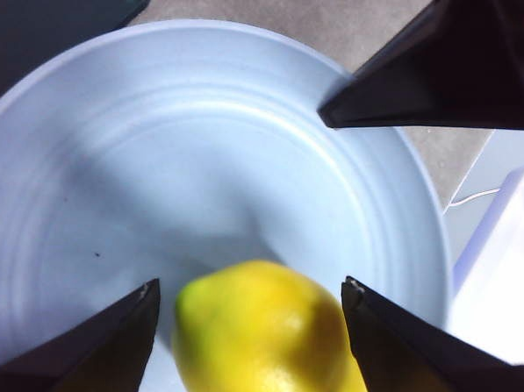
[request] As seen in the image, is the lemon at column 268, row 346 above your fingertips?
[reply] No.
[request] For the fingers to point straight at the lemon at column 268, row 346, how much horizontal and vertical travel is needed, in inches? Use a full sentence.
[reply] To aim the arm at the lemon at column 268, row 346, jog it 0.2 inches right and 0.4 inches down.
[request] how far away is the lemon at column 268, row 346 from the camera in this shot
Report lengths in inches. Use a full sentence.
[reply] The lemon at column 268, row 346 sits 4.8 inches from the camera.
